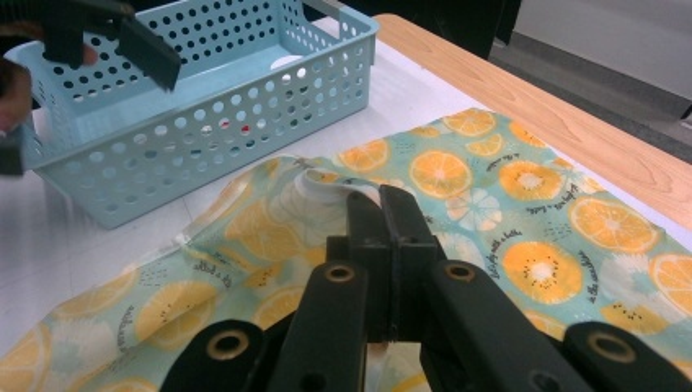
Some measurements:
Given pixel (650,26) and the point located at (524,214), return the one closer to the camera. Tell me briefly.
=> Going with the point located at (524,214).
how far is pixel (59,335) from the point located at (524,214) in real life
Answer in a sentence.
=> My estimate is 309 mm.
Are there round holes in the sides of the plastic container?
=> Yes, many
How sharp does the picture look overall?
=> Slightly soft and grainy
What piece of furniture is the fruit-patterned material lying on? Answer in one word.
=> Table
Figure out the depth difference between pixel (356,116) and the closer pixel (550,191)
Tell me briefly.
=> 96 mm farther.
